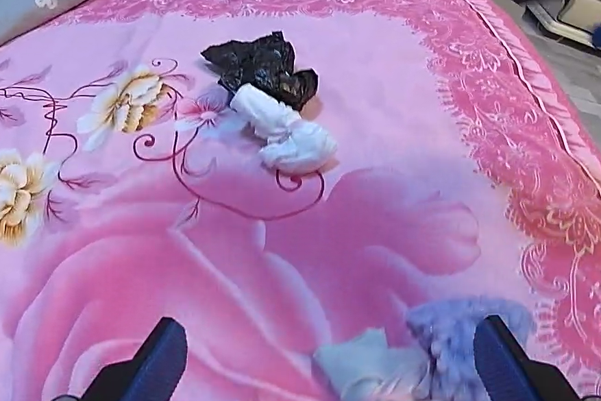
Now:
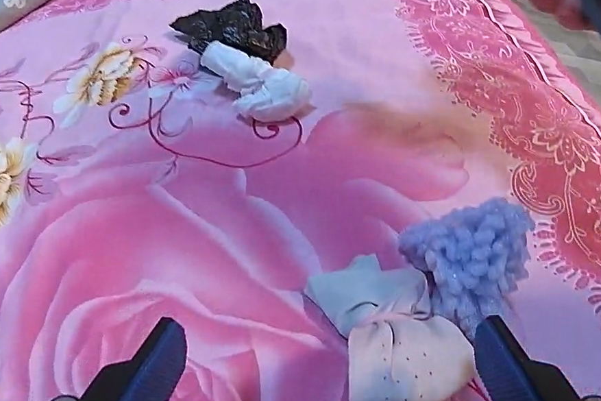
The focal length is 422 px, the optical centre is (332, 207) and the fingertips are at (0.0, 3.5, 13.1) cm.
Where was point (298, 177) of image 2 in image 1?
[317, 237]
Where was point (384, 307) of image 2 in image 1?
[387, 385]
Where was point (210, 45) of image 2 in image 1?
[241, 87]
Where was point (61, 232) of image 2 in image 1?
[79, 267]
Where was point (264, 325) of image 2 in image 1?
[273, 386]
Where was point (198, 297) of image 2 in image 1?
[211, 352]
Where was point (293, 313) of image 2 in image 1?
[301, 377]
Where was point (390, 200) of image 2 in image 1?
[402, 271]
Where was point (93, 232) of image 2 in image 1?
[111, 271]
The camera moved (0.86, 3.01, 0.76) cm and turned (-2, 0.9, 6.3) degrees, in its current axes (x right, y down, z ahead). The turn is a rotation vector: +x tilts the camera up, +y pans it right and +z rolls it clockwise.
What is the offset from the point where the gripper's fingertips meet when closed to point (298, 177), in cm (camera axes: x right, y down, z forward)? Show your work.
Same point in image 1: (317, 237)
Lens distortion: small
With the camera's turn undone = (317, 237) rotated by (2, -0.9, -6.3) degrees = (313, 224)
Disparity in y = 224 − 177 = 47 px
Pixels from centre = 224 − 207 = 17 px
Depth = (focal length × move down − pixels from centre × move ahead) ÷ disparity = (422 × 3.01 − 17 × 0.76) ÷ 47 = (1270.22 − 12.92) ÷ 47 = 1257.3 ÷ 47 = 26.8 cm
Right of the camera = (x − centre x) × depth ÷ focal length = (298 − 332) × 26.8 ÷ 422 = -2.2 cm
Down from the camera = (y − centre y) × depth ÷ focal length = (177 − 207) × 26.8 ÷ 422 = -1.9 cm
From the fingertips = (right, down, depth) − fingertips = (-2.2, -1.9, 26.8) − (0.0, 3.5, 13.1) = (-2.2, -5.4, 13.7) cm
Between the fingers? no
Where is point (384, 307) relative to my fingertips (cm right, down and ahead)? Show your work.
Same point in image 1: (387, 385)
Lens distortion: too large to triangulate
Depth ≈ 17.6 cm
Right of the camera = (x − centre x) × depth ÷ focal length = (384 − 332) × 17.6 ÷ 422 = 2.2 cm
Down from the camera = (y − centre y) × depth ÷ focal length = (307 − 207) × 17.6 ÷ 422 = 4.2 cm
From the fingertips = (right, down, depth) − fingertips = (2.2, 4.2, 17.6) − (0.0, 3.5, 13.1) = (2.2, 0.7, 4.5) cm
Between the fingers? no
